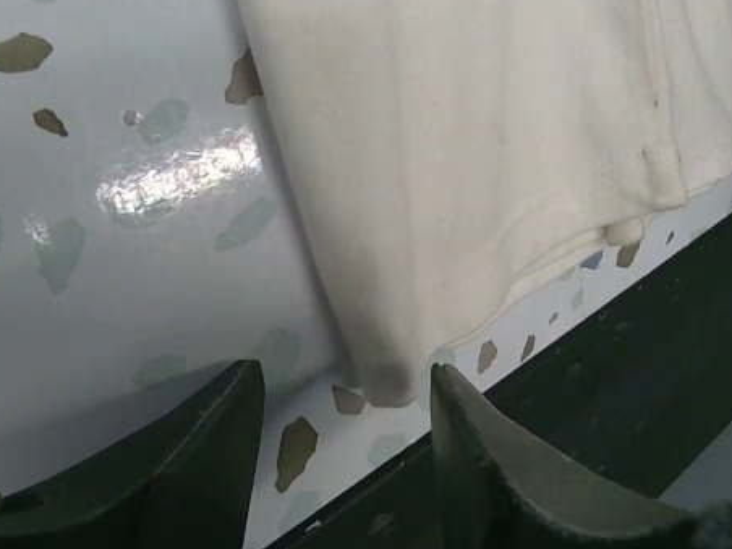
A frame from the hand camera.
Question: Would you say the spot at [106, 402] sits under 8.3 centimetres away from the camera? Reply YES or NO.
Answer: NO

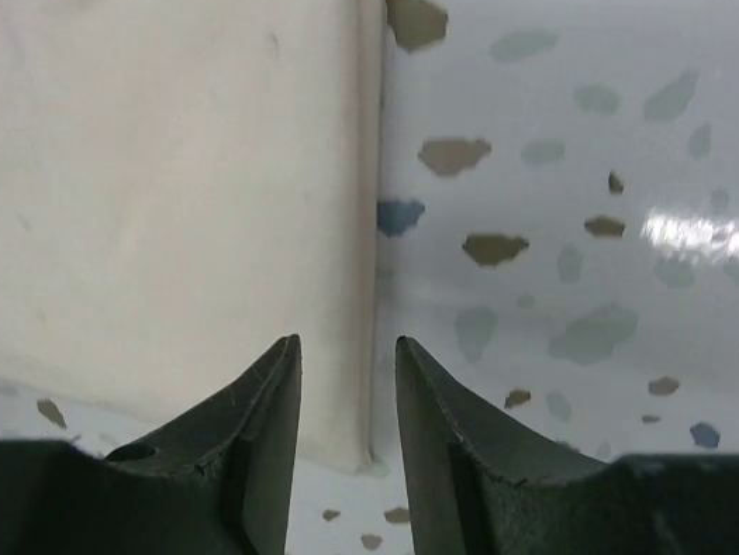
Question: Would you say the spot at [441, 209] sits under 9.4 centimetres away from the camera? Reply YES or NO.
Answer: NO

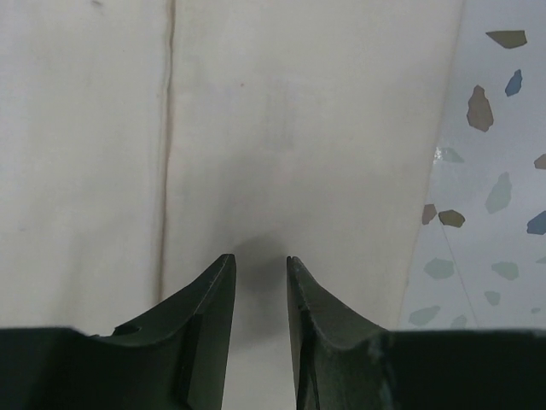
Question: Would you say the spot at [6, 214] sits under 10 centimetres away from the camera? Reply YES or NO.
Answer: NO

